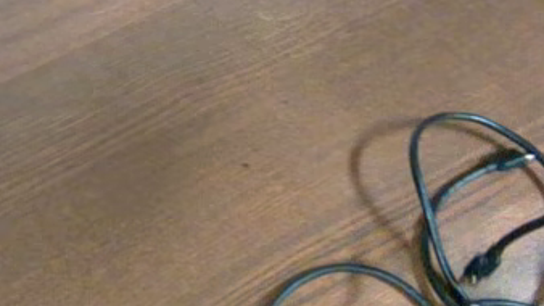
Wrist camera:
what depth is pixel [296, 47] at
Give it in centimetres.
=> ~44.6cm
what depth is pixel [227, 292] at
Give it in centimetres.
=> ~33.9cm
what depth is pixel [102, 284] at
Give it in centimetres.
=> ~33.0cm
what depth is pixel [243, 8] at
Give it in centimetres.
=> ~46.0cm
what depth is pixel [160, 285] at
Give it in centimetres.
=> ~33.5cm
